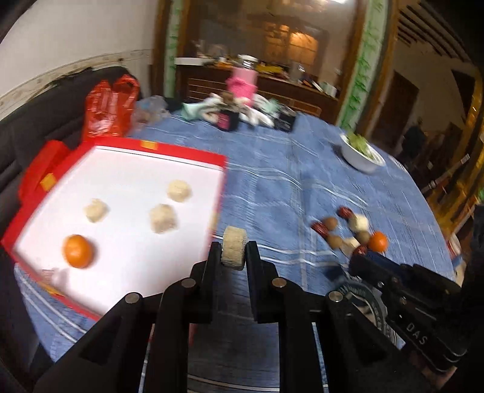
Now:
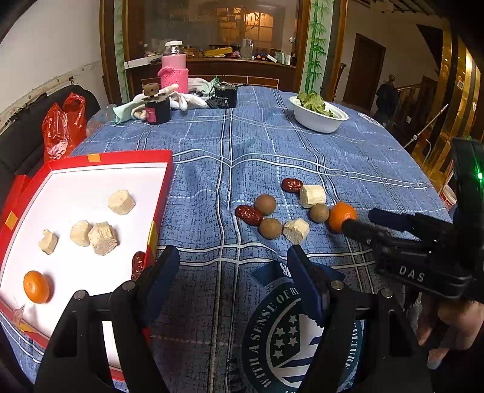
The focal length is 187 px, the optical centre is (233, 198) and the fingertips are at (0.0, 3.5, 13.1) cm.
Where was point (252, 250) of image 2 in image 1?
[325, 256]
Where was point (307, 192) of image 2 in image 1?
[357, 220]
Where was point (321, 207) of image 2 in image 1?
[365, 233]
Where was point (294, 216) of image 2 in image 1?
[346, 236]
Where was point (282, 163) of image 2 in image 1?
[337, 193]
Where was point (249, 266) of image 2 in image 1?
[322, 267]
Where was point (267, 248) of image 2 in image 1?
[336, 256]
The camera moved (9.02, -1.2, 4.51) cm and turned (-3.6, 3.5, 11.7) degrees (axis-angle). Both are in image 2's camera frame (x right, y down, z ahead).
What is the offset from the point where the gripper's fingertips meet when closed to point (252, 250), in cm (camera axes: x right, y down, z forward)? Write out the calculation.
In image 1: (325, 256)
Lens distortion: too large to triangulate
Depth ≈ 16.2 cm
Right of the camera = (x − centre x) × depth ÷ focal length = (252 − 233) × 16.2 ÷ 187 = 1.6 cm
Down from the camera = (y − centre y) × depth ÷ focal length = (250 − 198) × 16.2 ÷ 187 = 4.5 cm
Offset = (right, down, depth) − fingertips = (1.6, 4.5, 16.2) − (0.0, 3.5, 13.1) = (1.6, 1.0, 3.1) cm
Is that point where the fingertips would close? no
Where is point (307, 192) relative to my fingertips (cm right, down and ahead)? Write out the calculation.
In image 1: (357, 220)
Lens distortion: too large to triangulate
Depth ≈ 19.9 cm
Right of the camera ≈ 8.4 cm
Down from the camera ≈ -0.6 cm
Offset = (right, down, depth) − fingertips = (8.4, -0.6, 19.9) − (0.0, 3.5, 13.1) = (8.4, -4.1, 6.8) cm
Is that point where the fingertips would close? no
